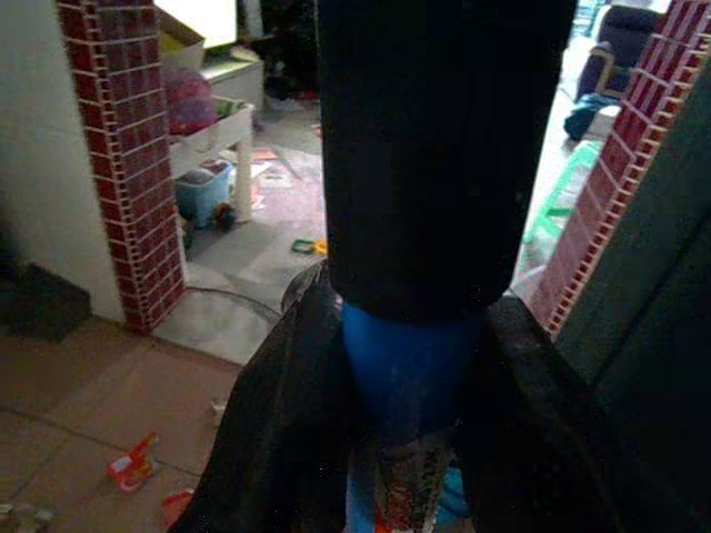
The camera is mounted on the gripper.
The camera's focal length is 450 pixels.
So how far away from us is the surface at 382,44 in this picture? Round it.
6 cm
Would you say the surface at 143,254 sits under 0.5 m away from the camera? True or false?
false
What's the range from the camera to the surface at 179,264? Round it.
116 cm
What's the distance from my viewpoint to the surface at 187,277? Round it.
129 cm
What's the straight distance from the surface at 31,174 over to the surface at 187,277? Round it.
46 cm
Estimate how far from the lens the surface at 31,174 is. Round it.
93 cm
